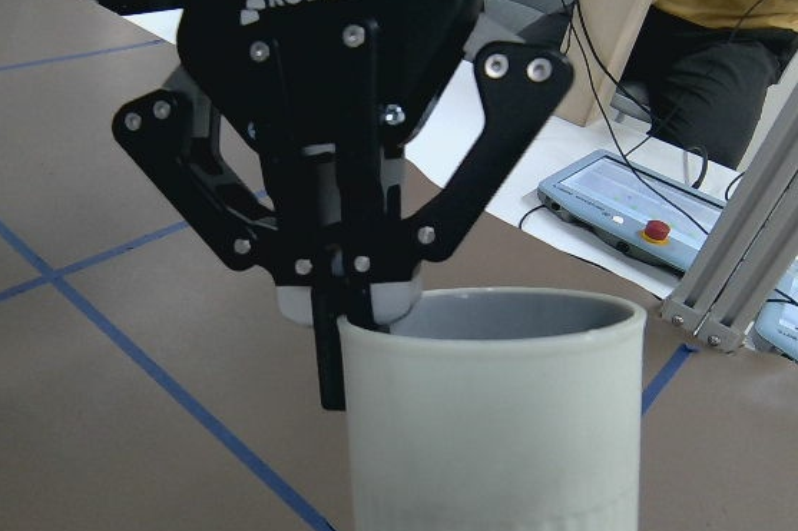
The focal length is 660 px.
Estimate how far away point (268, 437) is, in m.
0.432
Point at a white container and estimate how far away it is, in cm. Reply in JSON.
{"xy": [493, 404], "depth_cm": 15.0}
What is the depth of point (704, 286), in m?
0.555
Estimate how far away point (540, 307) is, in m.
0.198
